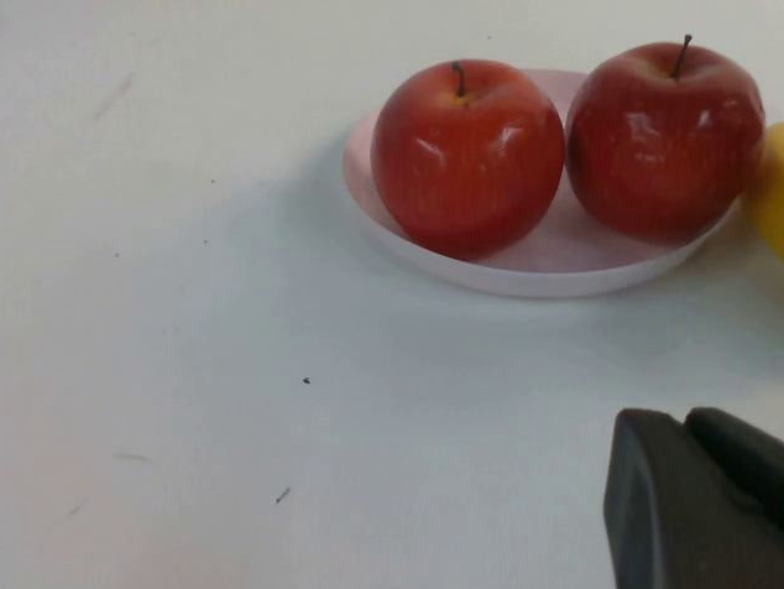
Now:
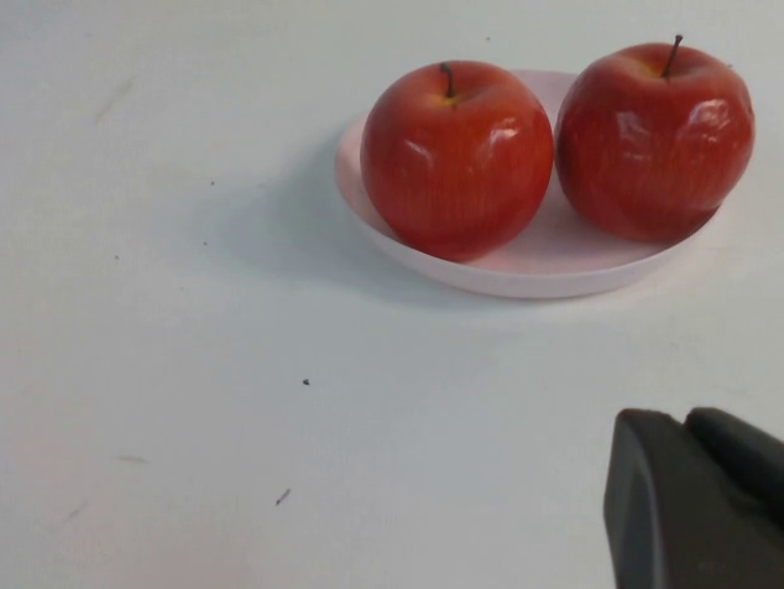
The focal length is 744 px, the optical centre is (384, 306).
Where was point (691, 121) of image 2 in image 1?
[703, 122]
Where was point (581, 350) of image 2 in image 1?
[592, 350]
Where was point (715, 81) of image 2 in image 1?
[725, 80]
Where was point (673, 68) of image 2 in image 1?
[682, 68]
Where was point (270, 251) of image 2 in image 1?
[278, 250]
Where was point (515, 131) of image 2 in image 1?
[526, 130]
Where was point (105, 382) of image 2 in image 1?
[115, 381]
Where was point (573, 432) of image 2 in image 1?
[585, 432]
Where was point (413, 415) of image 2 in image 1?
[424, 414]
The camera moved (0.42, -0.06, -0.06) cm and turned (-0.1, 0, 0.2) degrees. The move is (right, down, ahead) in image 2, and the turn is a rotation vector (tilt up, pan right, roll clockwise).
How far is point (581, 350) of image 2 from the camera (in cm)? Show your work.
Same point in image 1: (592, 350)
Lens distortion: small
Without the rotation = (592, 350) rotated by (0.1, 0, -0.2) degrees = (592, 348)
Parallax in x = 592 - 581 = 11 px
Pixels from centre = 592 - 384 = 208 px
Depth = (focal length * move right - pixels from centre * move ahead) / parallax = (744 * 0.42 - 208 * (-0.06)) / 11 = (312.48 - (-12.48)) / 11 = 324.96 / 11 = 29.5 cm
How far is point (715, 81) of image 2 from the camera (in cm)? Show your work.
Same point in image 1: (725, 80)
Lens distortion: small
Without the rotation = (725, 80) rotated by (0.1, 0, -0.2) degrees = (724, 77)
Parallax in x = 724 - 715 = 9 px, too small to triangulate
Depth by eye ~ 28.0 cm
